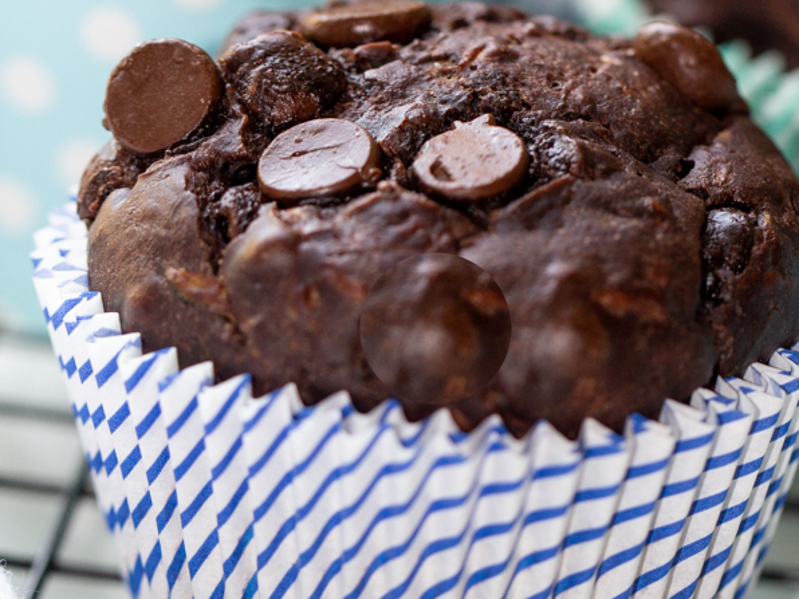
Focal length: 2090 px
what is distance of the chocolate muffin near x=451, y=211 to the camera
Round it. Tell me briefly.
The camera is separated from the chocolate muffin near x=451, y=211 by 18 centimeters.
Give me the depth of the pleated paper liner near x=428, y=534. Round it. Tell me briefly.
The pleated paper liner near x=428, y=534 has a depth from the camera of 18 centimeters.
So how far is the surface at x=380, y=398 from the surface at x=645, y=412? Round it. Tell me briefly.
The real-world distance between the surface at x=380, y=398 and the surface at x=645, y=412 is approximately 2 centimeters.
